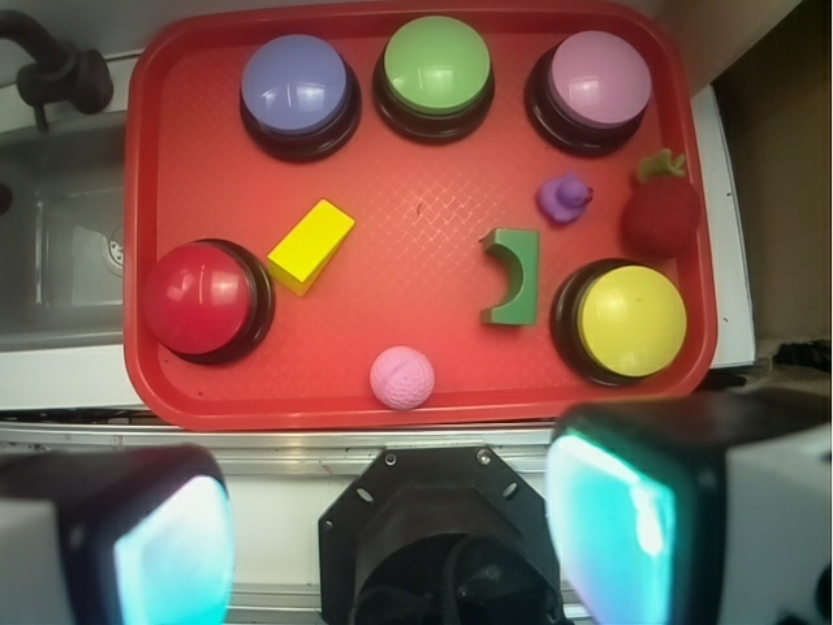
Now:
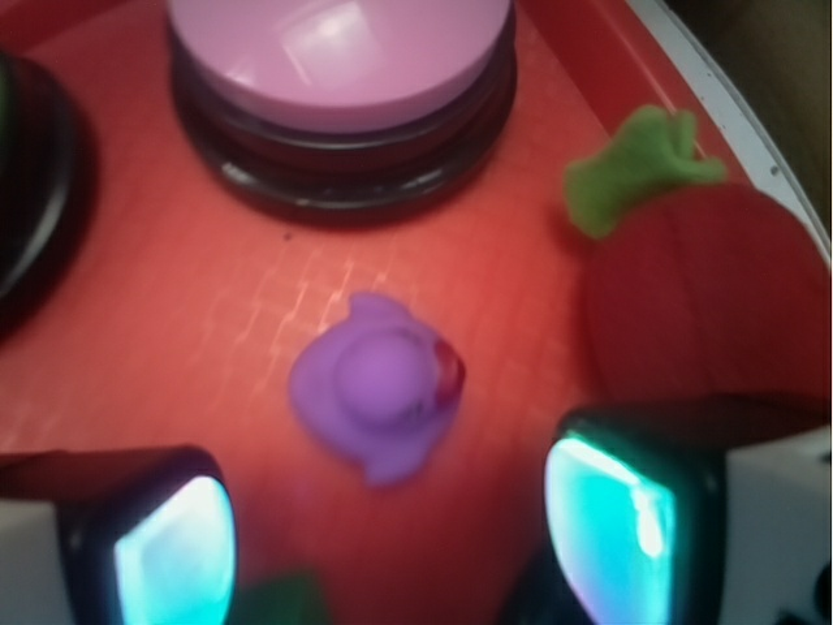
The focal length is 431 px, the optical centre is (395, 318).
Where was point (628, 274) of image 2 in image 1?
[644, 191]
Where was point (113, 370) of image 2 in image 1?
[483, 166]
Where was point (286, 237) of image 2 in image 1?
[546, 147]
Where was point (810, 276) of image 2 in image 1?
[687, 203]
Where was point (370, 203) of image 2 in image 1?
[579, 147]
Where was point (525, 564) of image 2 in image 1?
[582, 266]
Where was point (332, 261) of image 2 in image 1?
[558, 160]
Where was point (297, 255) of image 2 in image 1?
[548, 154]
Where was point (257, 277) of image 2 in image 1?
[534, 156]
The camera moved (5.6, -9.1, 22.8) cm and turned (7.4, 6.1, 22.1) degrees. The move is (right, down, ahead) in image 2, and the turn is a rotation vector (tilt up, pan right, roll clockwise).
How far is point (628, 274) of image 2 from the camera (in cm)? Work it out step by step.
Match in image 1: (644, 191)
Lens distortion: too large to triangulate
Depth by eye ≈ 7.9 cm
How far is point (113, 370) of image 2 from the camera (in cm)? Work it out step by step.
Match in image 1: (483, 166)
Lens distortion: too large to triangulate
Depth by eye ≈ 9.4 cm
